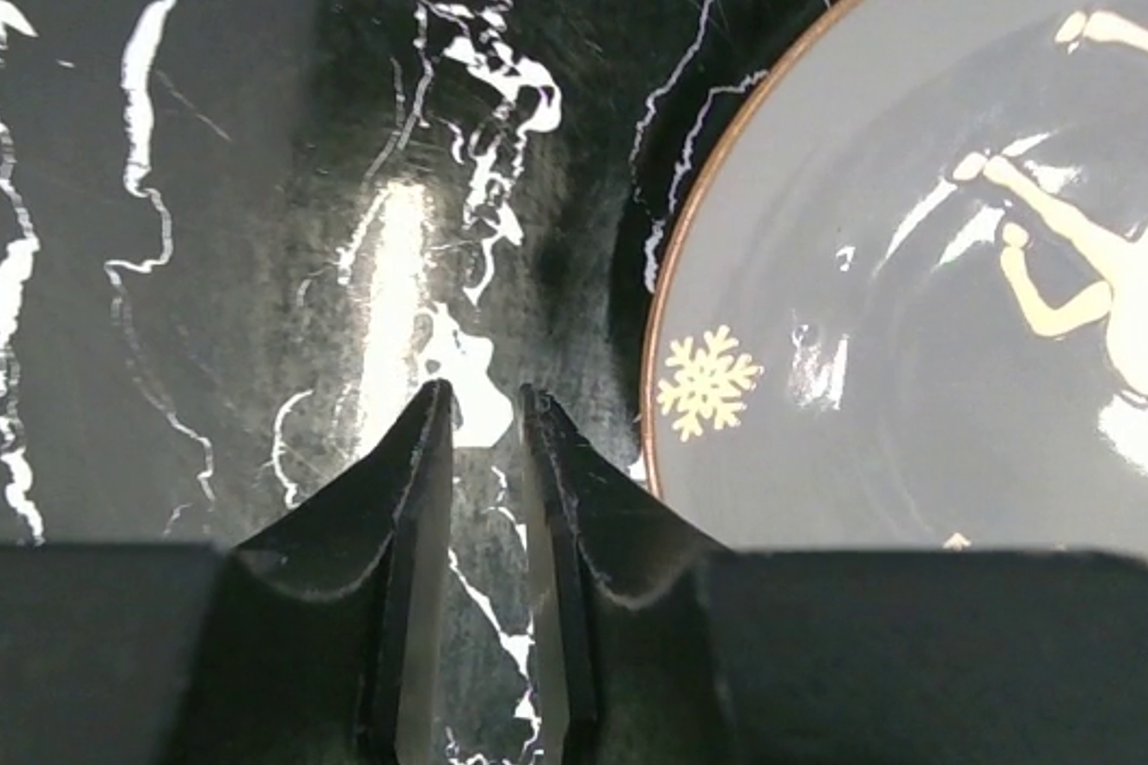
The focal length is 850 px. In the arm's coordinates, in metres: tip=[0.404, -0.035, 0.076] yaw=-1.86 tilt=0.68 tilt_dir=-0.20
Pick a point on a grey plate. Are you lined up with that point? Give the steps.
Grey plate: pixel (921, 339)
Spot straight below the gripper: (515, 325)
Error right in the picture ≈ 0.092 m
Error up in the picture ≈ 0.004 m
Picture right, in the arm's axes = (cos(yaw), sin(yaw)) = (cos(-1.86), sin(-1.86)) = (-0.285, -0.958)
Picture up, in the arm's axes = (-sin(yaw), cos(yaw)) = (0.958, -0.285)
Move = error right · picture right + error up · picture up = 0.092 · (-0.285, -0.958) + 0.004 · (0.958, -0.285) = (-0.022, -0.089) m
Goal = tip + move = (0.404, -0.035) + (-0.022, -0.089) = (0.382, -0.124) m
Distance to move = √((-0.022)² + (-0.089)²) = 0.092 m
Lined up (within 0.02 m)? 0.092 ≥ 0.02, so no
